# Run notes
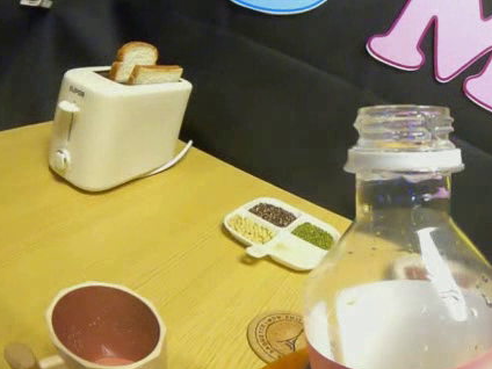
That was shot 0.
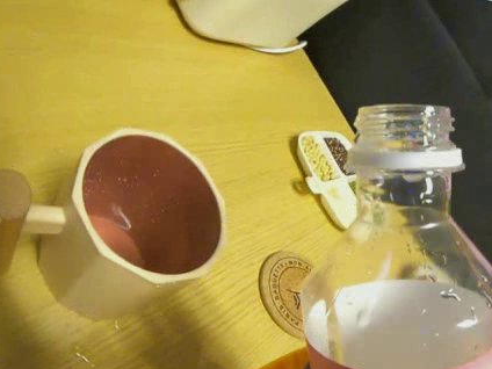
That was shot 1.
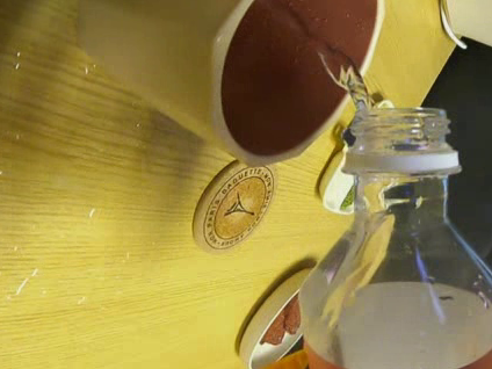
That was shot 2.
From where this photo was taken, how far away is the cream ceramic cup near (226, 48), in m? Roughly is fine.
0.07 m.

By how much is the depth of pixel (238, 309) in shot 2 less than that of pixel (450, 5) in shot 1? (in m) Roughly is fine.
0.16 m.

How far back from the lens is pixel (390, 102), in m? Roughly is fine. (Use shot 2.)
0.44 m.

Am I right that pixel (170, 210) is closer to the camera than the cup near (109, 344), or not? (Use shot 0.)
No.

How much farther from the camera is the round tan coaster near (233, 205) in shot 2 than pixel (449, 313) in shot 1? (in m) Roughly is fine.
0.19 m.

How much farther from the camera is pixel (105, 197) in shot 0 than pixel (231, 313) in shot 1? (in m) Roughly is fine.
0.29 m.

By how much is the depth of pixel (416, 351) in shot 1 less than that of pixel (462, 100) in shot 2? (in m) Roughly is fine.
0.50 m.

